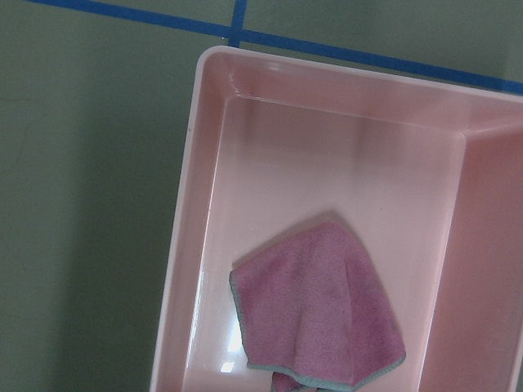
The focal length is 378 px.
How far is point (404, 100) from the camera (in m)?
0.277
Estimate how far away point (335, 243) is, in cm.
33.4
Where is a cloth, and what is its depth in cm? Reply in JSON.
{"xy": [319, 310], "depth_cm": 32.1}
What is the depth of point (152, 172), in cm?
34.1
